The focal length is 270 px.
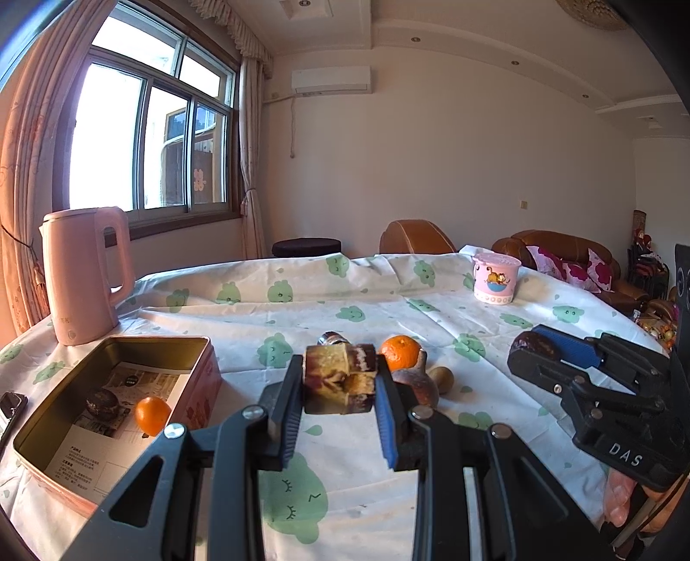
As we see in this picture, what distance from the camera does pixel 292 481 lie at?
13.4 cm

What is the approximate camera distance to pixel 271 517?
0.105 metres

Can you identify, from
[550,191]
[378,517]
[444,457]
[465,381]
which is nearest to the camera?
[444,457]

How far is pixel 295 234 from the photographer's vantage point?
2.643 metres

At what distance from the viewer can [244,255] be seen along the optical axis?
92.96 inches

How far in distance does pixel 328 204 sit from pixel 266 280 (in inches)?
87.40

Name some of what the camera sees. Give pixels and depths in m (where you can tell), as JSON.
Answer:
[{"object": "paper", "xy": [93, 450]}, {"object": "orange", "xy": [400, 352], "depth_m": 0.249}, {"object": "tin", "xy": [196, 380], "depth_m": 0.179}, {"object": "small jar", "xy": [331, 337]}, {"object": "held brown chunk", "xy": [339, 378], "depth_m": 0.097}]

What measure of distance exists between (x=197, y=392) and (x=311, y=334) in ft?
0.592

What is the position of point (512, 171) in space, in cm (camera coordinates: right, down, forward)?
(181.2, -120.4, 227.1)

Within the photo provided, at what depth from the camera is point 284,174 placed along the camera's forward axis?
97.77 inches

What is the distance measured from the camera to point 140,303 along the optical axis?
0.379 meters

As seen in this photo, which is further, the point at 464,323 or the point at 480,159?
the point at 480,159

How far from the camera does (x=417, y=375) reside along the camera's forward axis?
0.191 m

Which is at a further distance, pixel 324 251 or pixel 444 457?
pixel 324 251

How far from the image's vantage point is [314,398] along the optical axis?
0.096 m

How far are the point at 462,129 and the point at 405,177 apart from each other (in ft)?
2.817

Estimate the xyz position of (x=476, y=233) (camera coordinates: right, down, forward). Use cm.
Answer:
(137.4, -50.3, 250.5)

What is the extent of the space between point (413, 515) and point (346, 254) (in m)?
2.594
